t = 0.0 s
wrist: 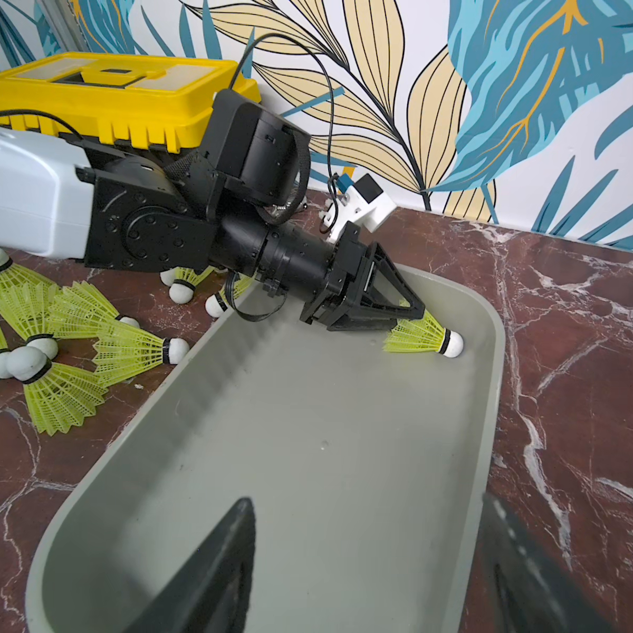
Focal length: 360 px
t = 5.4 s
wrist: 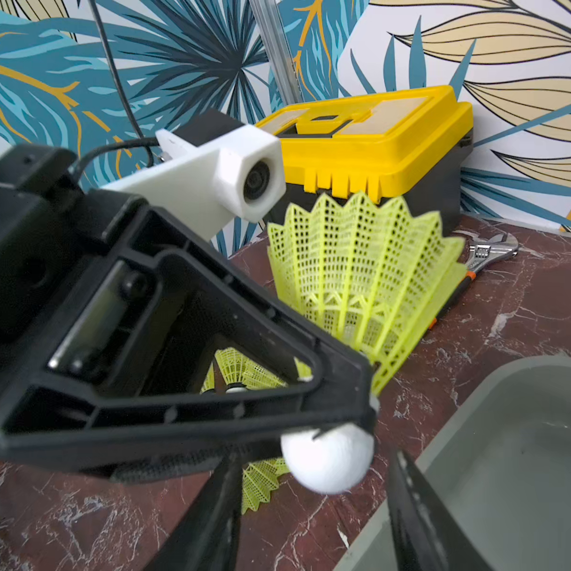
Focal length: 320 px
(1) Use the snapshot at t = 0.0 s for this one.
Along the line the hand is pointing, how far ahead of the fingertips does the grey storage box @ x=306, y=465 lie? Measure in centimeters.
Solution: About 15.8 cm.
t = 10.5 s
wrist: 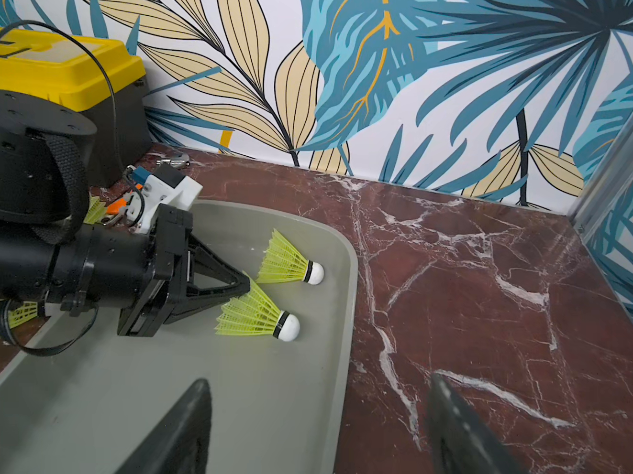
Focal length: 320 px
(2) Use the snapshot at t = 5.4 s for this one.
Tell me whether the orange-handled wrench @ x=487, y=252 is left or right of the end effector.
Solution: Should be right.
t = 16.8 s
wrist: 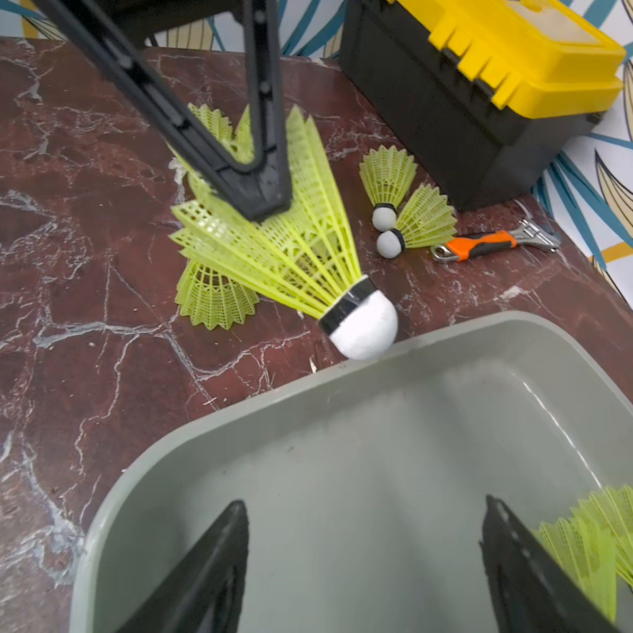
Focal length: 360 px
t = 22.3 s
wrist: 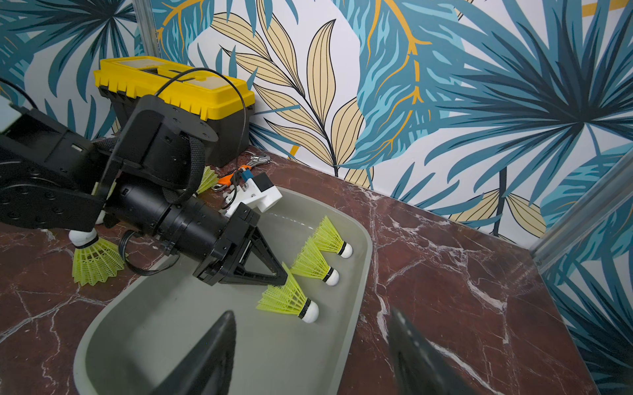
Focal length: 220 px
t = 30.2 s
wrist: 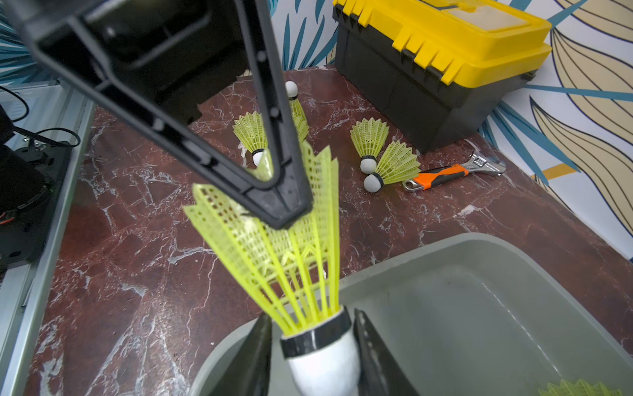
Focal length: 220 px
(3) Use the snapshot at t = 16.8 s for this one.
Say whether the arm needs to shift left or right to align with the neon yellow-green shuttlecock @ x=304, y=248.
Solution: Left, that's it.
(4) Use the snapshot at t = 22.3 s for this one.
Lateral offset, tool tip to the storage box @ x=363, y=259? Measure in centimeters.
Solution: Estimate: 8.2 cm right.
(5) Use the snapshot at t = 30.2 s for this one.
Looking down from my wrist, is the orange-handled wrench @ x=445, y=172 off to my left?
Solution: No.
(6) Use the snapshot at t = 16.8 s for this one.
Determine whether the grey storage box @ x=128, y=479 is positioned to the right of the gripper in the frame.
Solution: No.
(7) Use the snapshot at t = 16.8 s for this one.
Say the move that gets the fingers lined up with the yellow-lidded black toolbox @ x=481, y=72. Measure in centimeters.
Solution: Jog 11.0 cm right and 12.9 cm up.
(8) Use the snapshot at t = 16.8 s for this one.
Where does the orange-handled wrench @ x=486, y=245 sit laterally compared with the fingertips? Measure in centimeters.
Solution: Just about 13.8 cm right.
